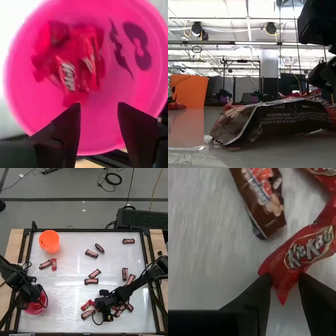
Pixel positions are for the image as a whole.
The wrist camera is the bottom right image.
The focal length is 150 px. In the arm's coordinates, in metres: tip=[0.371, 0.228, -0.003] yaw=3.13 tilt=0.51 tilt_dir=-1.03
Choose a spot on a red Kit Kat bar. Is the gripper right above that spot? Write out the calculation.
Red Kit Kat bar: pixel (314, 249)
Going straight down, the gripper lands at: (286, 278)
Error right in the picture: about 0.020 m
Error up in the picture: about 0.019 m
Picture right, in the arm's axes = (cos(yaw), sin(yaw)) = (cos(3.13), sin(3.13)) = (-1.000, 0.012)
Picture up, in the arm's axes = (-sin(yaw), cos(yaw)) = (-0.012, -1.000)
Move = error right * picture right + error up * picture up = 0.020 * (-1.000, 0.012) + 0.019 * (-0.012, -1.000) = (-0.020, -0.019) m
Goal = tip + move = (0.371, 0.228) + (-0.020, -0.019) = (0.351, 0.209) m
Length of the move = sqrt((-0.020)^2 + (-0.019)^2) = 0.028 m
Lined up (within 0.02 m)? 0.028 >= 0.02, so no
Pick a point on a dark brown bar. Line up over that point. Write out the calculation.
Dark brown bar: pixel (258, 191)
Going straight down, the gripper lands at: (286, 278)
Error right in the picture: about -0.010 m
Error up in the picture: about 0.051 m
Picture right, in the arm's axes = (cos(yaw), sin(yaw)) = (cos(3.13), sin(3.13)) = (-1.000, 0.012)
Picture up, in the arm's axes = (-sin(yaw), cos(yaw)) = (-0.012, -1.000)
Move = error right * picture right + error up * picture up = -0.010 * (-1.000, 0.012) + 0.051 * (-0.012, -1.000) = (0.009, -0.051) m
Goal = tip + move = (0.371, 0.228) + (0.009, -0.051) = (0.380, 0.177) m
Length of the move = sqrt(0.009^2 + (-0.051)^2) = 0.052 m
Lined up before moving (within 0.02 m)? 0.052 >= 0.02, so no
